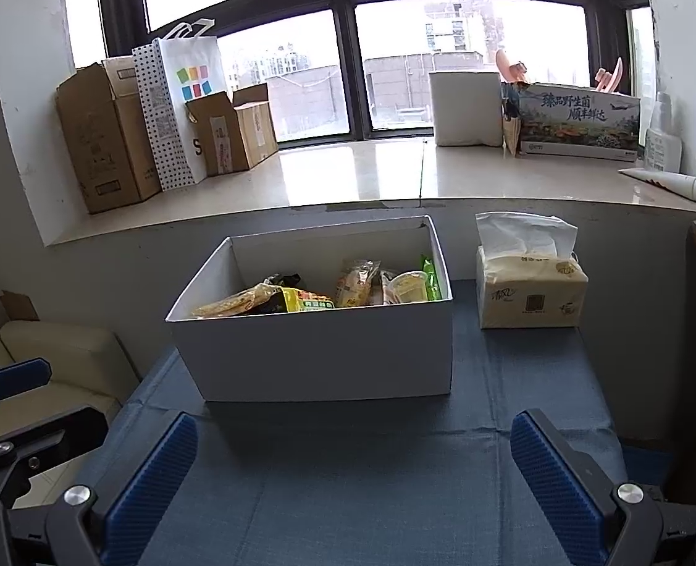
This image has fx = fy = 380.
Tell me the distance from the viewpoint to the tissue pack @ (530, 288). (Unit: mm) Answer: 417 mm.
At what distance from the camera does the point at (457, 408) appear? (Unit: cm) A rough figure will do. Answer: 36 cm.
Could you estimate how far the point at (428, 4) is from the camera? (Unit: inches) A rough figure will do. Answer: 32 in.
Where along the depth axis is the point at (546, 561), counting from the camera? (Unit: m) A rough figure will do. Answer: 0.20 m.
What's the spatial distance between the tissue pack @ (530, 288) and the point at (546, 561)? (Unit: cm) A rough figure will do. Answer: 30 cm.
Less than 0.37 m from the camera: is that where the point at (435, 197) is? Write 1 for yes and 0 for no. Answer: 0
